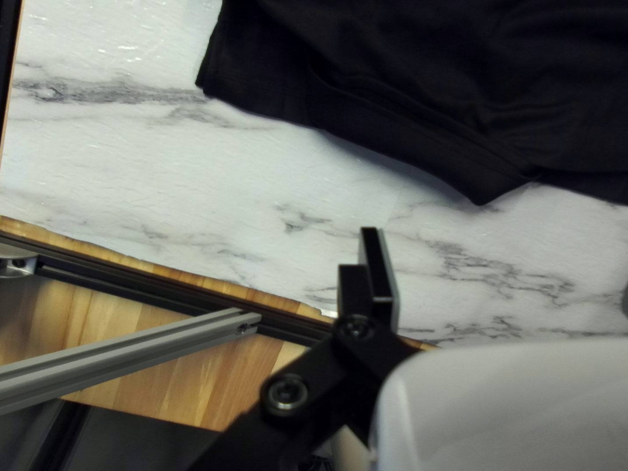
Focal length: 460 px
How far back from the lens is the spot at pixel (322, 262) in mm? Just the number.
411
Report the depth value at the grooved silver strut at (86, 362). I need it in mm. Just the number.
283
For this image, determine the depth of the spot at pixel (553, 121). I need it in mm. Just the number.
369
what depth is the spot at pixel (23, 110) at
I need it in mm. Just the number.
338
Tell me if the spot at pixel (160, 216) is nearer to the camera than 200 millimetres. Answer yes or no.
no
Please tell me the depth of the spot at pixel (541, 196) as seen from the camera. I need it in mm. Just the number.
410
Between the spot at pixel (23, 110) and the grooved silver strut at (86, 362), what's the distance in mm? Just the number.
193
